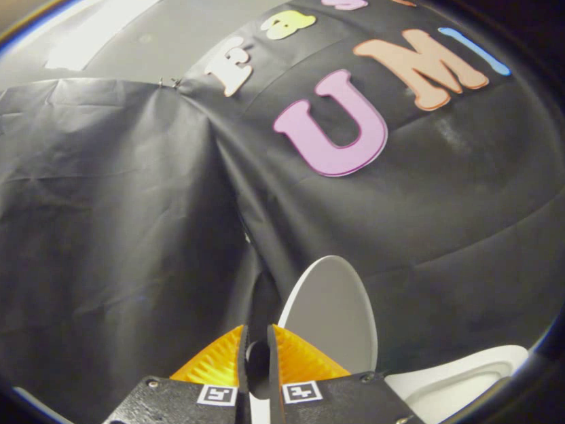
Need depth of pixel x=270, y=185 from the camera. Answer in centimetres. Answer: approx. 64.3 centimetres
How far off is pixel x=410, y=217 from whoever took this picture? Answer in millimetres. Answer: approx. 431 millimetres
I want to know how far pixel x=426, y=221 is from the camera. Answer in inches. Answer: approx. 16.1 inches
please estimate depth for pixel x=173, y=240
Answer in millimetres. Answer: approx. 492 millimetres
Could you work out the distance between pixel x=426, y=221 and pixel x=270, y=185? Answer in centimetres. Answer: approx. 43.9 centimetres
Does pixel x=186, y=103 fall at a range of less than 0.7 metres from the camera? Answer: nope
